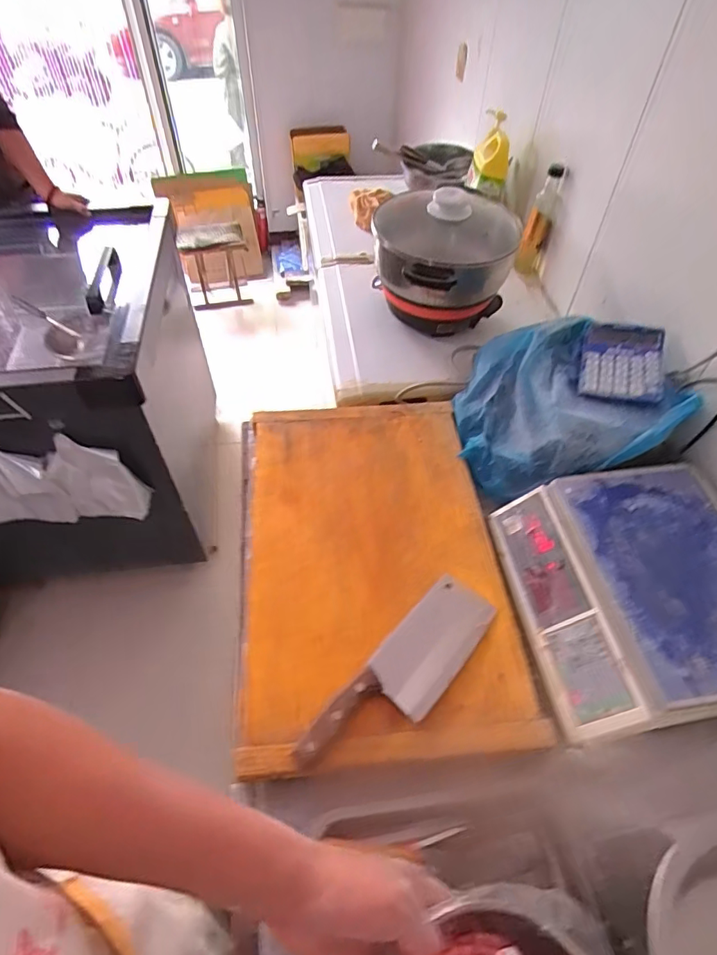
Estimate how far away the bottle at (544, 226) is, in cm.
118.1
